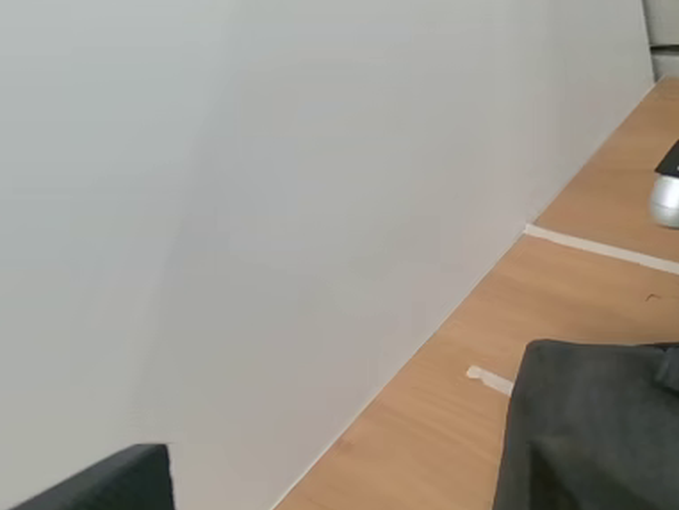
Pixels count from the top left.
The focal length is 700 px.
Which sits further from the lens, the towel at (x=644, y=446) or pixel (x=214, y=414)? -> Pixel (x=214, y=414)
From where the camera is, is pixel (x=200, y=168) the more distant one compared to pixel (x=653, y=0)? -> No
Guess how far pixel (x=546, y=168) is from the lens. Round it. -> 66cm
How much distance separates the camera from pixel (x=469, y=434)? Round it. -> 51cm
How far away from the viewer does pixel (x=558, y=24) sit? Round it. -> 62cm
